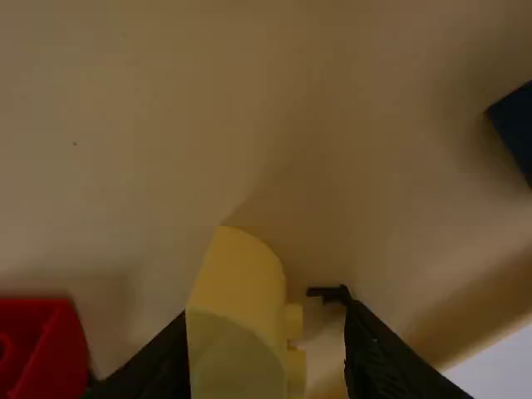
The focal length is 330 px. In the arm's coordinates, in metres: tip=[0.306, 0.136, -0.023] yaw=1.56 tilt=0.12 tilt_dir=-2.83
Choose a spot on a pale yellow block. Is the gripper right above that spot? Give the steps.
Pale yellow block: at (237, 312)
Going straight down, the gripper lands at: (275, 314)
Offset right in the image ≈ -0.006 m
Offset up in the image ≈ 0.025 m
Image right, in the arm's axes = (cos(yaw), sin(yaw)) = (cos(1.56), sin(1.56)) = (0.011, 1.000)
Image up, in the arm's axes = (-sin(yaw), cos(yaw)) = (-1.000, 0.011)
Move = offset right × image right + offset up × image up = -0.006 × (0.011, 1.000) + 0.025 × (-1.000, 0.011) = (-0.025, -0.006) m
Target = tip + move = (0.306, 0.136) + (-0.025, -0.006) = (0.281, 0.130) m
Length of the move = √((-0.025)² + (-0.006)²) = 0.026 m
Lined up (within 0.02 m)? 0.026 ≥ 0.02, so no
